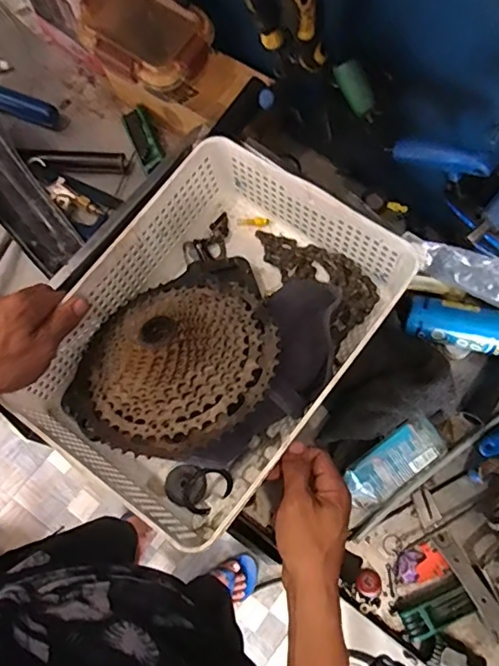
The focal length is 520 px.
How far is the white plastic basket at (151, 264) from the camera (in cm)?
49.6
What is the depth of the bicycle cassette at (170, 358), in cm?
47.3
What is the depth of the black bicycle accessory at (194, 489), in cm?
48.0
